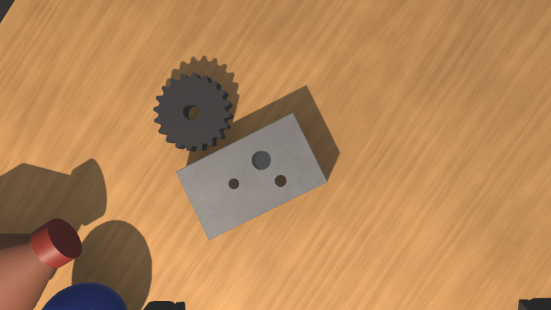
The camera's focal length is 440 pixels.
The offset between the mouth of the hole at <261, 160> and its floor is 0.016 meters.
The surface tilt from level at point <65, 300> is 52°.
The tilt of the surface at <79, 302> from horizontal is 51°.
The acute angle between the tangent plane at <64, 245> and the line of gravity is 0°.
